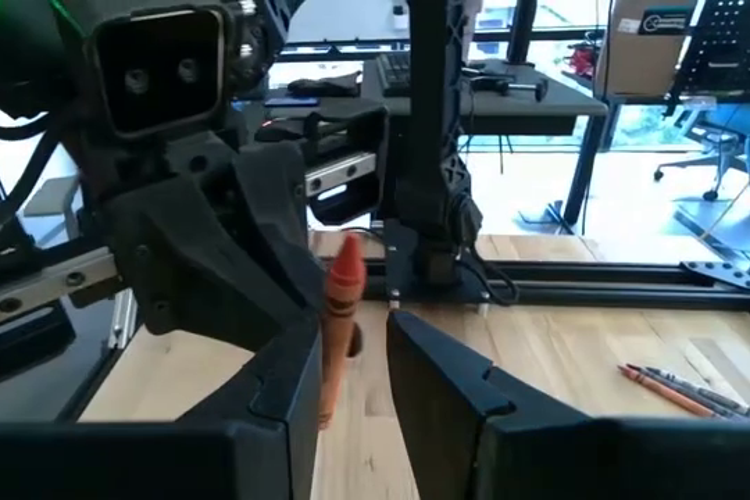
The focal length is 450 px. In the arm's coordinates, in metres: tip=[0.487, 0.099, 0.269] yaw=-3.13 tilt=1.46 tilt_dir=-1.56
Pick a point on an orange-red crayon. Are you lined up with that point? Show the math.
Orange-red crayon: at (346, 277)
Where the gripper would land if lowered straight down: (360, 334)
Error right in the picture ~ -0.003 m
Error up in the picture ~ 0.001 m
Picture right, in the arm's axes = (cos(yaw), sin(yaw)) = (cos(-3.13), sin(-3.13)) = (-1.000, -0.012)
Picture up, in the arm's axes = (-sin(yaw), cos(yaw)) = (0.012, -1.000)
Move = error right * picture right + error up * picture up = -0.003 * (-1.000, -0.012) + 0.001 * (0.012, -1.000) = (0.003, -0.001) m
Target = tip + move = (0.487, 0.099) + (0.003, -0.001) = (0.490, 0.098) m
Distance to move = sqrt(0.003**2 + (-0.001)**2) = 0.003 m
Lined up (within 0.02 m)? 0.003 < 0.02, so yes
